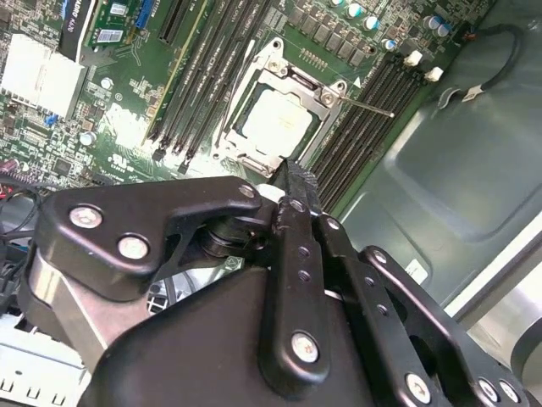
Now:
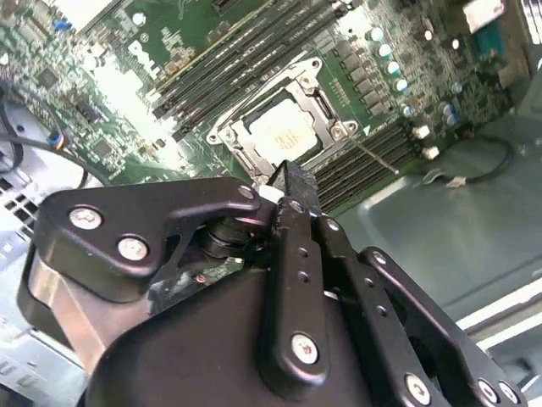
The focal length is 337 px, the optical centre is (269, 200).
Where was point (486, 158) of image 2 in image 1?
[496, 53]
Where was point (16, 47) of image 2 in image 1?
[29, 153]
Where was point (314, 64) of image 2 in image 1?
[276, 45]
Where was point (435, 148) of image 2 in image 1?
[437, 69]
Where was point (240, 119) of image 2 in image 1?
[232, 129]
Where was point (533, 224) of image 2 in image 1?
out of view
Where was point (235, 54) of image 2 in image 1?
[199, 73]
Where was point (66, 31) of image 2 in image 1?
[57, 122]
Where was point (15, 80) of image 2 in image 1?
[40, 179]
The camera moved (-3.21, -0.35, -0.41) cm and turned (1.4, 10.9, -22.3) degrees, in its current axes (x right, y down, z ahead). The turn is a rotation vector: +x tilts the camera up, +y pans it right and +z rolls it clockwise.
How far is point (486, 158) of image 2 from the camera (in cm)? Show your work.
Same point in image 1: (496, 53)
Lens distortion: small
With the camera's turn undone = (496, 53) rotated by (-1.4, -10.9, 22.3) degrees = (444, 152)
Parallax in x = 444 - 486 = -42 px
Pixels from centre = 444 - 269 = 175 px
Depth = (focal length * move right - pixels from centre * move ahead) / parallax = (337 * (-3.21) - 175 * (-0.41)) / (-42) = (-1081.77 - (-71.75)) / (-42) = -1010.02 / (-42) = 24.0 cm
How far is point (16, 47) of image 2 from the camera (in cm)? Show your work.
Same point in image 1: (29, 153)
Lens distortion: small
With the camera's turn undone = (29, 153) rotated by (-1.4, -10.9, 22.3) degrees = (-37, 39)
Parallax in x = -37 - 16 = -53 px
Pixels from centre = -37 - 269 = -306 px
Depth = (focal length * move right - pixels from centre * move ahead) / parallax = (337 * (-3.21) - (-306) * (-0.41)) / (-53) = (-1081.77 - 125.46) / (-53) = -1207.23 / (-53) = 22.8 cm
